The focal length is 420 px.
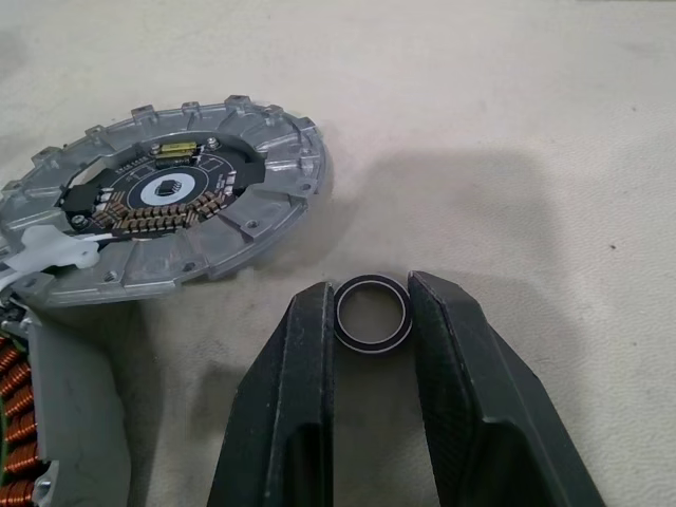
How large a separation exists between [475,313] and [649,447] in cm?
4.6

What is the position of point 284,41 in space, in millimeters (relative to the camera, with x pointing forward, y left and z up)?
(170, 21, 90)

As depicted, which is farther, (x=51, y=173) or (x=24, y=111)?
(x=24, y=111)

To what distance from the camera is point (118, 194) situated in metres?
0.12

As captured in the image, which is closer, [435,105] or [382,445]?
[382,445]

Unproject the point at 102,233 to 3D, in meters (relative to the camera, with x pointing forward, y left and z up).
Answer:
(0.106, 0.060, 0.006)

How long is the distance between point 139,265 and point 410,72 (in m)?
0.11

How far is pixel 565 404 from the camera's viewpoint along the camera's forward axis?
0.09 meters

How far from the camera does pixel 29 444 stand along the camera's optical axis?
0.252ft

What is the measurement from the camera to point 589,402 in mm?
87

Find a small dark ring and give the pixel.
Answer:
(372, 316)

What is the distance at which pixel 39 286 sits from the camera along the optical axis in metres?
0.09

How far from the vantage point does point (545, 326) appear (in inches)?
3.83

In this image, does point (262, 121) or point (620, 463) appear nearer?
point (620, 463)

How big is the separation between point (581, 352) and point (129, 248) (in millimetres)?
107

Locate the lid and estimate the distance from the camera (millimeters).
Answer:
(173, 201), 115 millimeters

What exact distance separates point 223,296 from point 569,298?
0.288 ft

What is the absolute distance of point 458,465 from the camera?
0.06 metres

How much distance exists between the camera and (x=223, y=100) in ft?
0.51
